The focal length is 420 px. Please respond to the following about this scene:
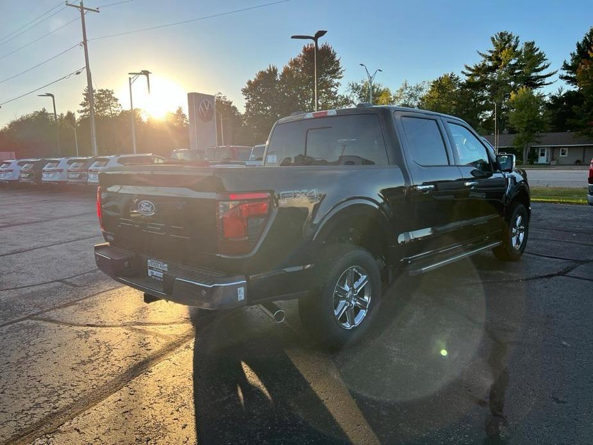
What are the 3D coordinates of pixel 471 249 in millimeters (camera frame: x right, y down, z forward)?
(2080, 316, 5031)

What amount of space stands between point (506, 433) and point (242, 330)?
7.47ft

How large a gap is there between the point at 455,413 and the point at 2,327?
405 centimetres

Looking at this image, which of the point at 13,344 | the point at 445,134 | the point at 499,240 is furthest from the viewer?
the point at 499,240

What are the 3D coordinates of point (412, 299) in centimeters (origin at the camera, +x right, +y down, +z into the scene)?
(126, 84, 459)

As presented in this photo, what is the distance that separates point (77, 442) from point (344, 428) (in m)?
1.52

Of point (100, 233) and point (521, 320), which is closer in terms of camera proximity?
point (521, 320)

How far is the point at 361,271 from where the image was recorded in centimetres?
360

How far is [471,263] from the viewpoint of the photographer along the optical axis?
6.05 meters

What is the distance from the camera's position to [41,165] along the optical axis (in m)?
21.5

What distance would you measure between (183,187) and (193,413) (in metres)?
1.48

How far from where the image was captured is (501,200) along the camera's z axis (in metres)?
5.55

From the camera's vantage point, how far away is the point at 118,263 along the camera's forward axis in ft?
11.3

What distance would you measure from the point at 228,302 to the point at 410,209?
2.09 metres

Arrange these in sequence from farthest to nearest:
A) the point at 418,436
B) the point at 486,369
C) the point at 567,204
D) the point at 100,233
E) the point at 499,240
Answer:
the point at 567,204, the point at 100,233, the point at 499,240, the point at 486,369, the point at 418,436

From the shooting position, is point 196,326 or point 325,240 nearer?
point 325,240

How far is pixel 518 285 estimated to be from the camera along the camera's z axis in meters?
4.97

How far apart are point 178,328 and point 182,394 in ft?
3.90

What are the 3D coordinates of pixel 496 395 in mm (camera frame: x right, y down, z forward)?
(1303, 1126, 2758)

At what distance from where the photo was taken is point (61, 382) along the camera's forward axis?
3.03 meters

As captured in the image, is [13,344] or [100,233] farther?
[100,233]

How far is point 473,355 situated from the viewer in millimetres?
3297

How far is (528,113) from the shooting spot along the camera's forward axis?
158 feet
